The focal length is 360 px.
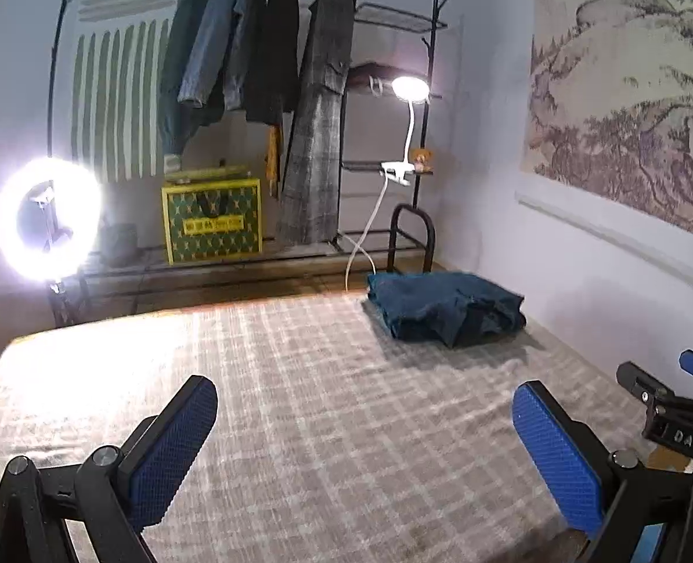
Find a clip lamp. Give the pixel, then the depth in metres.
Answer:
(410,90), 1.015 metres

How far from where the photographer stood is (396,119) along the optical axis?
1.622 m

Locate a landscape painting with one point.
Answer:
(679, 105)

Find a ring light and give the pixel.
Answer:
(48, 218)

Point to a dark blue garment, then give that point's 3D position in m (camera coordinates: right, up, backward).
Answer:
(444,308), at (0.192, -0.053, -0.681)

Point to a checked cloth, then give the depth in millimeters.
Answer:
[302, 424], 479 millimeters

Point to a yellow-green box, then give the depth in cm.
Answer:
(212, 221), 115.5 cm

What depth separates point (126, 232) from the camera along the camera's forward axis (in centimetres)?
112.8

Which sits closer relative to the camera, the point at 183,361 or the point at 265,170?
the point at 183,361

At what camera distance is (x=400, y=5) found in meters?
1.198

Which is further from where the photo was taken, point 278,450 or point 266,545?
point 278,450

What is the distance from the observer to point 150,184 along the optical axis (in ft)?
3.673

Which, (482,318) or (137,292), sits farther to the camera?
(137,292)

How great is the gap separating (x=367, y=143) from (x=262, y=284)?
0.830m

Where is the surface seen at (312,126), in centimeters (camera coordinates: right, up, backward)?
(-10.6, 47.2, -101.5)

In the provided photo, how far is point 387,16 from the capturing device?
1088mm

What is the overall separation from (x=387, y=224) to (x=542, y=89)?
105.2 centimetres

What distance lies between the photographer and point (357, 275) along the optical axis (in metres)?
1.753

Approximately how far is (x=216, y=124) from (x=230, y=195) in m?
0.332

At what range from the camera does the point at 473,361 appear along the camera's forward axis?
0.636 m

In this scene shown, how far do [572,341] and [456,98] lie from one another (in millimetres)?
1350

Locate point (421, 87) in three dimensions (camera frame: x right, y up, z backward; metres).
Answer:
(0.232, 0.616, -0.997)

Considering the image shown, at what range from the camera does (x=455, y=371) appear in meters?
0.604
